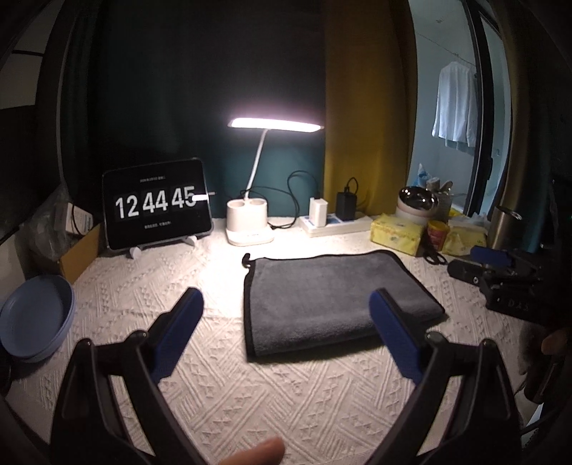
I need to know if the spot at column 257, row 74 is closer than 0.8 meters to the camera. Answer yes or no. yes
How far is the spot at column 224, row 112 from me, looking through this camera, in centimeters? It's about 43.0 centimeters away.
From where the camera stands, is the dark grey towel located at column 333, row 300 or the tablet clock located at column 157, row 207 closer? Looks like the dark grey towel.
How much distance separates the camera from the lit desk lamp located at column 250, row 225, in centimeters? 48.5 centimeters.
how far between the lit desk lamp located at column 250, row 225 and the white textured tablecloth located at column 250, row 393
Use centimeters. Approximately 35.8 centimeters.
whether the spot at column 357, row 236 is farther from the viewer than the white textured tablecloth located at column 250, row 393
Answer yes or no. yes
